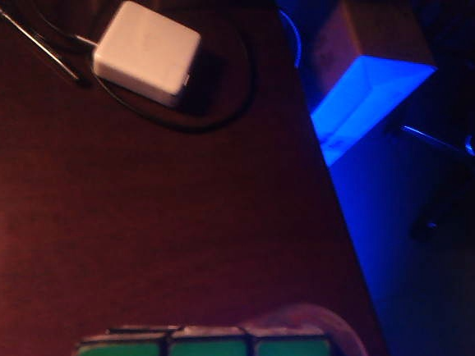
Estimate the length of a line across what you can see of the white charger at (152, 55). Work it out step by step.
True size ≈ 7.8 cm
Edges: (105, 33), (188, 73)
Apparent size = sqrt((188 - 105)^2 + (73 - 33)^2) = 92 px
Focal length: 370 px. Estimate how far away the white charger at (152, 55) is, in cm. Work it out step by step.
Distance = focal length * true size / apparent size = 370 * 7.8 / 92 = 31.4 cm
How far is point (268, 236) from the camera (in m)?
0.34
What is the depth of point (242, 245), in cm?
32.7
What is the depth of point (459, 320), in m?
1.32
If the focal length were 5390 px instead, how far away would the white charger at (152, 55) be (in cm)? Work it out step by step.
Distance = focal length * true size / apparent size = 5390 * 7.8 / 92 = 457.0 cm
